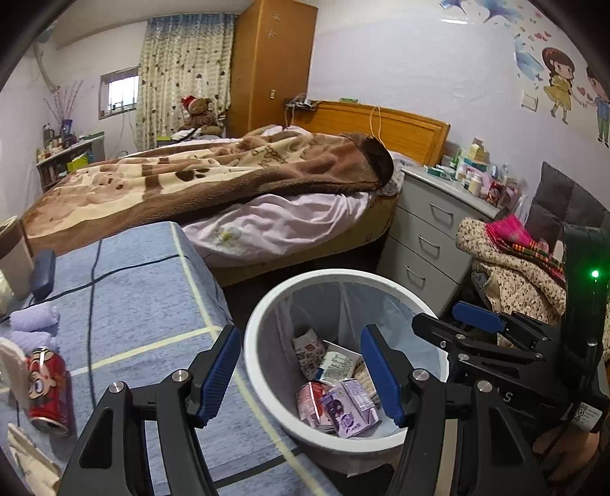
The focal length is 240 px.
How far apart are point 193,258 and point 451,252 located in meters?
0.78

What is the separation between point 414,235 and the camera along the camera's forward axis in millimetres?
816

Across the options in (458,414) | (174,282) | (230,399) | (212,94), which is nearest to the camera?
(458,414)

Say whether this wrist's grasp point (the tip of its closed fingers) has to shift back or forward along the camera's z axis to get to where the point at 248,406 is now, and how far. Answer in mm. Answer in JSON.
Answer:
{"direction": "forward", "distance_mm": 41}

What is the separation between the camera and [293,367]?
329 mm

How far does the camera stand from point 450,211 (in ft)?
2.16

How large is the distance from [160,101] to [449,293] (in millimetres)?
2803

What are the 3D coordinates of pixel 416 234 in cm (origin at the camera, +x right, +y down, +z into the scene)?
(42.9, -12.5, 80.8)

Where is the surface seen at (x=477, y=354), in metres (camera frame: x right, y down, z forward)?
(0.105, 0.052, 0.105)

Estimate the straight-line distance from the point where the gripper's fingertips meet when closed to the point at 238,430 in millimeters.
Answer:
113

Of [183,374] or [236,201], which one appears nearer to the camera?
[183,374]

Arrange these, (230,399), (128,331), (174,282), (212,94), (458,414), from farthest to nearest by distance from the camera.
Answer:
(212,94) → (174,282) → (128,331) → (230,399) → (458,414)

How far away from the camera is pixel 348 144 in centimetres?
83.4

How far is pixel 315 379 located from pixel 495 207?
78.0 cm

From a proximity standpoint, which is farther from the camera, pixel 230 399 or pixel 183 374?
pixel 230 399

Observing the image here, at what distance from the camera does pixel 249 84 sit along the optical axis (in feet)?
4.92

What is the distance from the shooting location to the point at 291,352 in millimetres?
325

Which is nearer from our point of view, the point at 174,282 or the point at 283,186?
the point at 174,282

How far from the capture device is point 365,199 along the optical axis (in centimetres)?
74.8

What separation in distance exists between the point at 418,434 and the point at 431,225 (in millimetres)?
837

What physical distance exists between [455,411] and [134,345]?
272 mm

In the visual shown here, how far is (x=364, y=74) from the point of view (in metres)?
1.17

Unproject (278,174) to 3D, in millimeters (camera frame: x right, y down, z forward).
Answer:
(-74, -282, 671)

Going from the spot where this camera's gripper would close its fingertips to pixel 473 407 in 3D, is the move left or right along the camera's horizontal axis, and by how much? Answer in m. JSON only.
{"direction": "right", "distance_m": 0.060}

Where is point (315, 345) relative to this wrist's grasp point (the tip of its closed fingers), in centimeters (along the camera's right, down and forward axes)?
(2.0, 8.2, 20.7)

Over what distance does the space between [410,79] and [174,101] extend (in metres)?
2.18

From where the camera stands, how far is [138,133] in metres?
1.67
